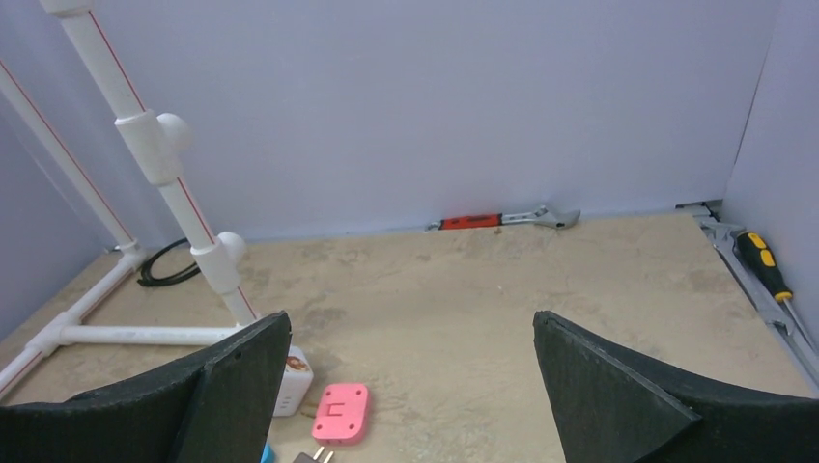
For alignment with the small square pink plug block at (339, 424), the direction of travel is left.
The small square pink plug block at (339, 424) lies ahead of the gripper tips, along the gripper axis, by 7 centimetres.
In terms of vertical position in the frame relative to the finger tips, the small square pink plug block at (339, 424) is further down.
